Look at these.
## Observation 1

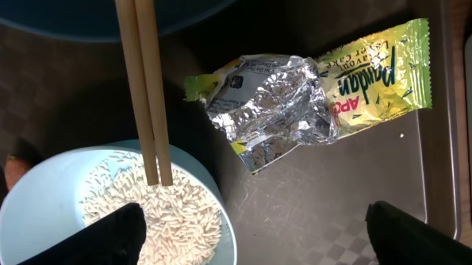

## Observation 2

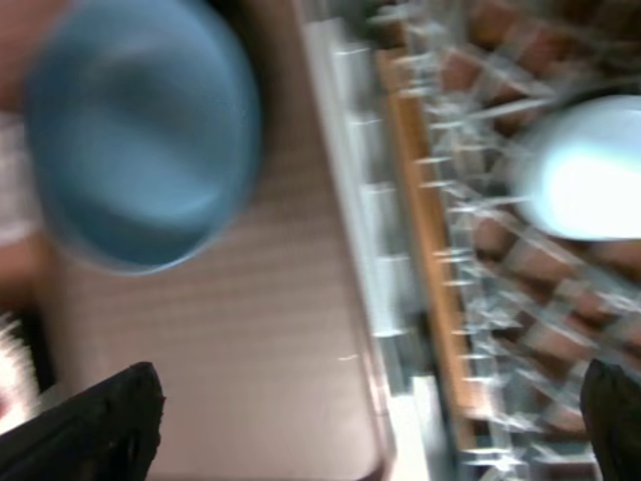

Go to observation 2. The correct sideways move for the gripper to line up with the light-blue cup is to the left.
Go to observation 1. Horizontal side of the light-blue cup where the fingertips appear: right
